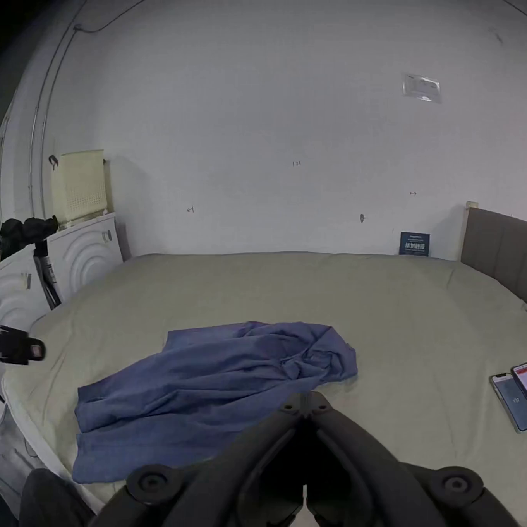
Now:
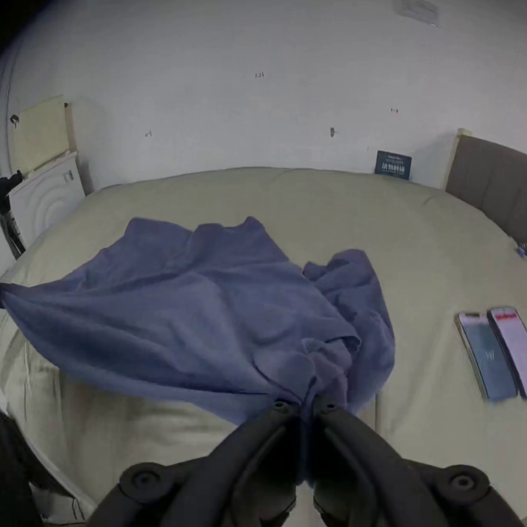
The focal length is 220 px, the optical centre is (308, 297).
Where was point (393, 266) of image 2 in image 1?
[442, 348]
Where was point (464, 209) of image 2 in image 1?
[480, 280]
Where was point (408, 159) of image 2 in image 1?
[427, 236]
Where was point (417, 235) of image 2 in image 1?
[452, 316]
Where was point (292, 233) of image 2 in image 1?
[361, 327]
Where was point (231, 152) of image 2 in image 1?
[270, 235]
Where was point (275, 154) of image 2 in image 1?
[311, 238]
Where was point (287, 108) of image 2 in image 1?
[321, 195]
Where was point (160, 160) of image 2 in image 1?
[200, 236]
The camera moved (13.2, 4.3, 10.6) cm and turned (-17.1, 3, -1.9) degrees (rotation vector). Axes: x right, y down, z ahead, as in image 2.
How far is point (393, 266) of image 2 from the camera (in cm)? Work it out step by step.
Same point in image 1: (442, 348)
Lens distortion: too large to triangulate
Depth ≈ 35.3 cm
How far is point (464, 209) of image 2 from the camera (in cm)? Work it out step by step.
Same point in image 1: (480, 280)
Lens distortion: too large to triangulate
Depth ≈ 59.4 cm
